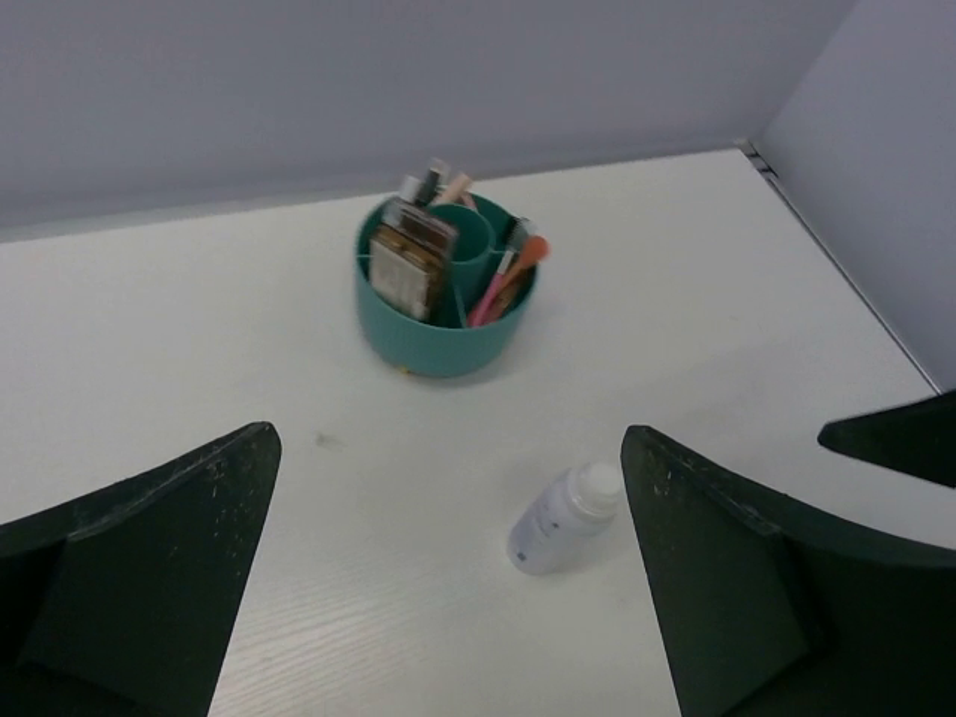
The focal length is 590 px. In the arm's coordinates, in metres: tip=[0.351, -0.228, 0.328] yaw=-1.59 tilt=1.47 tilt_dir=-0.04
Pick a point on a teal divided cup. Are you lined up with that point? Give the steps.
Teal divided cup: at (442, 350)
Spot straight below the gripper: (377, 631)
Error right in the picture: about 0.029 m
Error up in the picture: about 0.195 m
Picture right, in the arm's axes = (cos(yaw), sin(yaw)) = (cos(-1.59), sin(-1.59)) = (-0.019, -1.000)
Picture up, in the arm's axes = (-sin(yaw), cos(yaw)) = (1.000, -0.019)
Move = error right * picture right + error up * picture up = 0.029 * (-0.019, -1.000) + 0.195 * (1.000, -0.019) = (0.194, -0.033) m
Target = tip + move = (0.351, -0.228) + (0.194, -0.033) = (0.545, -0.261) m
Distance to move = sqrt(0.194^2 + (-0.033)^2) = 0.197 m
Lined up (within 0.02 m)? 0.197 >= 0.02, so no
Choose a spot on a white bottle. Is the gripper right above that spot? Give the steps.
White bottle: at (575, 508)
Spot straight below the gripper: (377, 631)
Error right in the picture: about 0.100 m
Error up in the picture: about 0.048 m
Picture right, in the arm's axes = (cos(yaw), sin(yaw)) = (cos(-1.59), sin(-1.59)) = (-0.019, -1.000)
Picture up, in the arm's axes = (-sin(yaw), cos(yaw)) = (1.000, -0.019)
Move = error right * picture right + error up * picture up = 0.100 * (-0.019, -1.000) + 0.048 * (1.000, -0.019) = (0.046, -0.101) m
Target = tip + move = (0.351, -0.228) + (0.046, -0.101) = (0.397, -0.329) m
Distance to move = sqrt(0.046^2 + (-0.101)^2) = 0.111 m
Lined up (within 0.02 m)? 0.111 >= 0.02, so no
